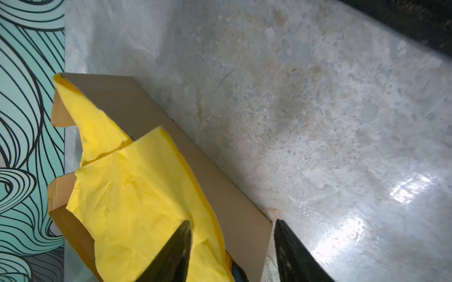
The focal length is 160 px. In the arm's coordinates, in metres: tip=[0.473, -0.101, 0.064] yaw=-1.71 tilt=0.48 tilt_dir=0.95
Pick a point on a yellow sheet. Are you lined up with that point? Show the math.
Yellow sheet: pixel (137, 192)
Spot straight below the gripper: (230, 229)
Offset right in the picture ≈ -0.082 m
Offset up in the picture ≈ 0.002 m
Picture right, in the arm's axes = (cos(yaw), sin(yaw)) = (cos(-1.71), sin(-1.71)) = (-0.139, -0.990)
Picture up, in the arm's axes = (-sin(yaw), cos(yaw)) = (0.990, -0.139)
Move = offset right × picture right + offset up × picture up = -0.082 × (-0.139, -0.990) + 0.002 × (0.990, -0.139) = (0.013, 0.081) m
New position = tip + move = (0.473, -0.101) + (0.013, 0.081) = (0.486, -0.020) m
Distance to move = √(0.013² + 0.081²) = 0.082 m
Lined up (within 0.02 m)? 0.082 ≥ 0.02, so no
